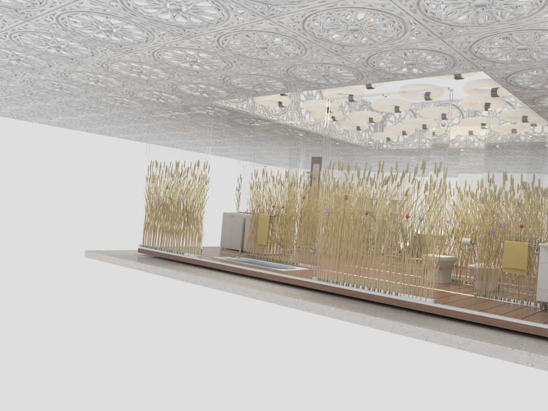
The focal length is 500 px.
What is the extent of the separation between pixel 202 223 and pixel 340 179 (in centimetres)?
297

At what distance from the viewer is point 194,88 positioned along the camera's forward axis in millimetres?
8140

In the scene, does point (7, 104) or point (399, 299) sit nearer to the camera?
point (399, 299)

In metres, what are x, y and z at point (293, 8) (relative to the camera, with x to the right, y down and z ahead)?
(0.17, -1.78, 4.58)

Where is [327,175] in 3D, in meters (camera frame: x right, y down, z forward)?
(0.76, -0.42, 7.14)

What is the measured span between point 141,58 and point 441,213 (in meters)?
4.30

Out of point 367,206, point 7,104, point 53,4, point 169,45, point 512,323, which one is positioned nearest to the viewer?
point 53,4

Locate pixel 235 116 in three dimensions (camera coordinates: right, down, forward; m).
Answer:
(-0.78, -1.82, 10.30)

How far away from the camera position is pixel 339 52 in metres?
5.70

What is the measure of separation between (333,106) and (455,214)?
2.98 meters

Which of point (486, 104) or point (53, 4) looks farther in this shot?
point (486, 104)

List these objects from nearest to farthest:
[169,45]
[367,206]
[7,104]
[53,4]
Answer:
[53,4]
[169,45]
[367,206]
[7,104]

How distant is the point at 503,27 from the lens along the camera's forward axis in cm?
460

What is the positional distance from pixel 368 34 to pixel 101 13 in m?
2.70

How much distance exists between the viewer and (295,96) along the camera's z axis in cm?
1102

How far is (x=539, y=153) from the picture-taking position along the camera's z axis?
6.51 metres

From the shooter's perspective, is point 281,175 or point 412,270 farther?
point 281,175

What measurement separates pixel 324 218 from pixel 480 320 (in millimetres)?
2442

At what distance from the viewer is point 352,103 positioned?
22.8ft

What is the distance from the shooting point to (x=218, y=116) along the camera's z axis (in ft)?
34.6

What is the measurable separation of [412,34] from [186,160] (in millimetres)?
5251

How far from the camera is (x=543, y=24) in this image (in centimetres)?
446

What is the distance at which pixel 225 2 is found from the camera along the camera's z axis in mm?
4560
